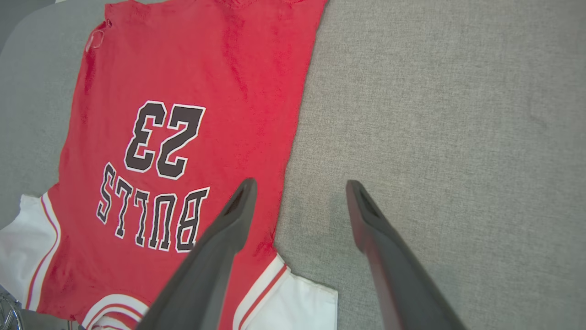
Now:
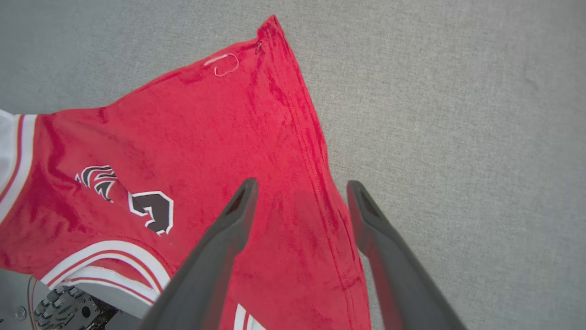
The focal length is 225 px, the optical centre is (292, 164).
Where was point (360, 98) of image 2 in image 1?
[340, 152]
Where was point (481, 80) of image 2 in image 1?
[475, 122]
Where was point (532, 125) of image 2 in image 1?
[541, 170]
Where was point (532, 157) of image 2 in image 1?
[543, 208]
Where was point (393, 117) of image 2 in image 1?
[376, 170]
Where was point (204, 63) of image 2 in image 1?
hidden
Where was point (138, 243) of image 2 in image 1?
[141, 297]
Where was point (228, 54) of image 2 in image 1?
moved
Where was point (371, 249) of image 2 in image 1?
on the gripper
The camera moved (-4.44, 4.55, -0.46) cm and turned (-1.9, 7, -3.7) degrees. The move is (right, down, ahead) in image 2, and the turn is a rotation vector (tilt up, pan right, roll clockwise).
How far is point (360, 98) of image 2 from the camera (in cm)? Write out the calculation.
Match in image 1: (340, 152)
Lens distortion: small
Without the rotation = (340, 152) rotated by (1.9, -7, 3.7) degrees = (313, 147)
Shift in y = 147 - 98 = 49 px
Pixels from centre = 147 - 164 = -17 px
Depth = (focal length · move down - pixels from centre · move ahead) / shift = (225 · 4.55 - (-17) · (-0.46)) / 49 = (1023.75 - 7.82) / 49 = 1015.93 / 49 = 20.7 cm
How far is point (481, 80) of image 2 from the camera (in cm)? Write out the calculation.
Match in image 1: (475, 122)
Lens distortion: too large to triangulate
Estimated depth ≈ 20.0 cm
